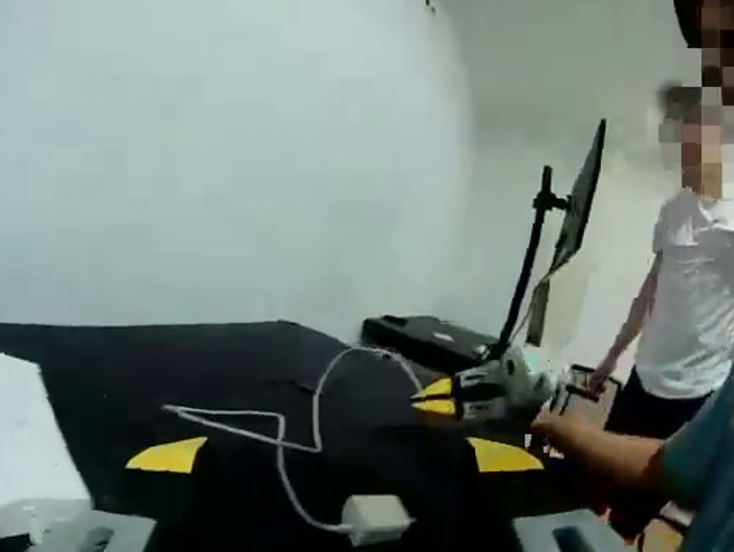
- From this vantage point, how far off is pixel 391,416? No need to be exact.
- 0.50 m
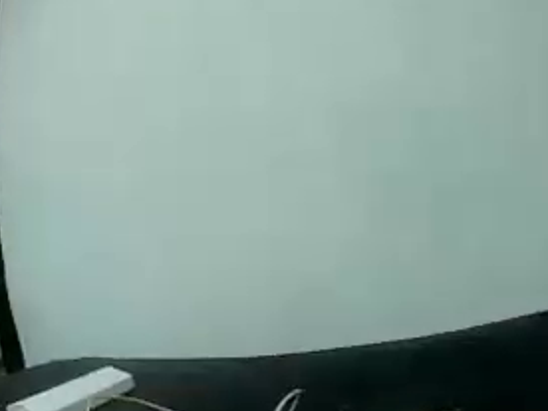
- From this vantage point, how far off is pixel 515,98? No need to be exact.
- 0.60 m
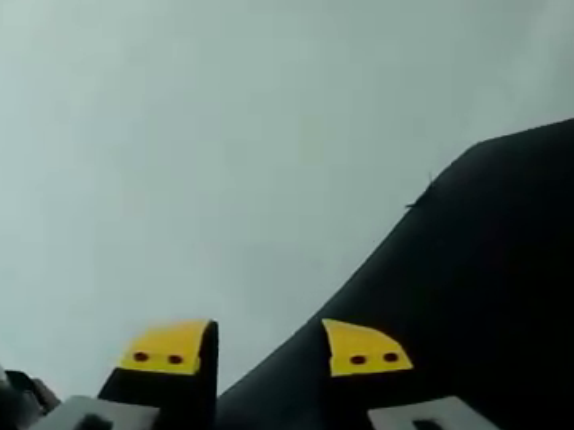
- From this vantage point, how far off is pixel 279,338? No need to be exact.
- 0.46 m
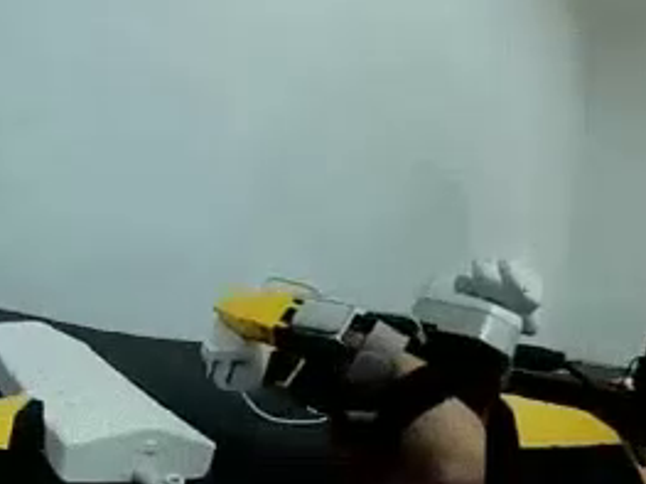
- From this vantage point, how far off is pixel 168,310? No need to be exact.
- 0.73 m
